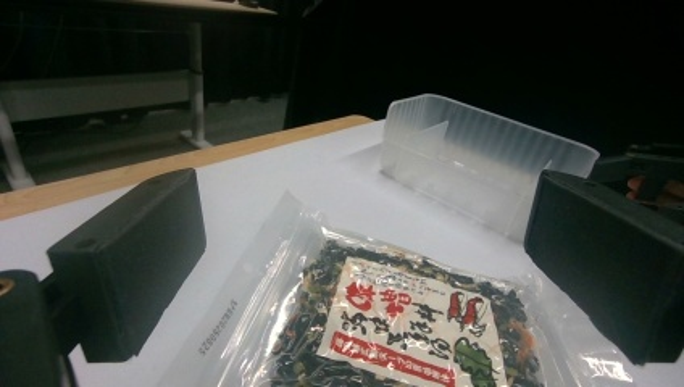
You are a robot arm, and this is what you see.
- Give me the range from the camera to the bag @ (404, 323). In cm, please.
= 24.0
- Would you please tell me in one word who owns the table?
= Unknown
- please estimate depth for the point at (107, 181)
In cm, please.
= 37.3
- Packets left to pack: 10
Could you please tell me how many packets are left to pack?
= 10 packets
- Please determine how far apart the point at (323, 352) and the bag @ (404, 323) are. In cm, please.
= 6.1
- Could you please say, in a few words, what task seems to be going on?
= Picking up a food packet
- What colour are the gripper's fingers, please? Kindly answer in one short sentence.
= The gripper's fingers are black.
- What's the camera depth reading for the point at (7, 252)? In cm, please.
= 25.4
